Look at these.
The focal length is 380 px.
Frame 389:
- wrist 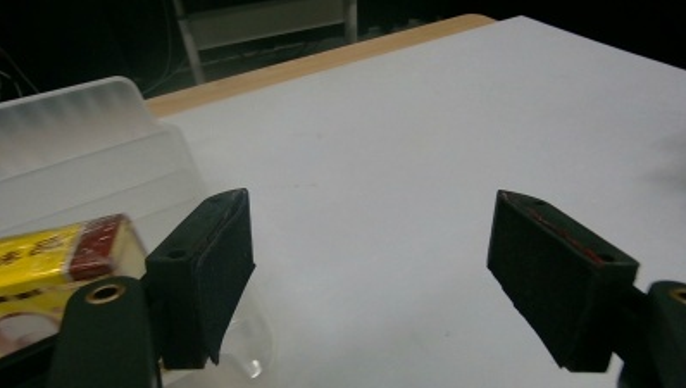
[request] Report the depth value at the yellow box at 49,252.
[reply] 10.3 cm
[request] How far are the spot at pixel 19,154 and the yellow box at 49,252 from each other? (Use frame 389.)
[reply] 20.3 cm
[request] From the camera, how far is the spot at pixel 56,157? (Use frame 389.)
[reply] 25.8 cm
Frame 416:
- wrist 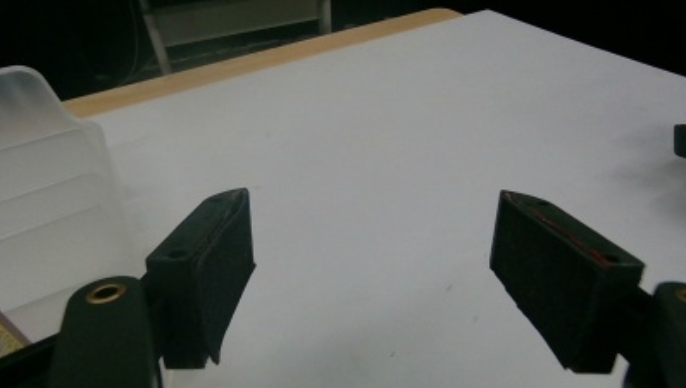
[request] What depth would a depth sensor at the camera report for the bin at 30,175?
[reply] 22.0 cm
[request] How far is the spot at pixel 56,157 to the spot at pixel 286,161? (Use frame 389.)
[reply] 17.0 cm
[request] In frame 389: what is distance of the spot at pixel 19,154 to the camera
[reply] 24.7 cm
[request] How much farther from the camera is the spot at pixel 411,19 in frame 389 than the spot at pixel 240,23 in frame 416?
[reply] 42.3 cm
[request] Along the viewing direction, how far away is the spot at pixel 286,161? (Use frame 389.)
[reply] 33.2 cm
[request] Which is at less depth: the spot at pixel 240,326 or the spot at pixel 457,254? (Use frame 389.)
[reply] the spot at pixel 240,326
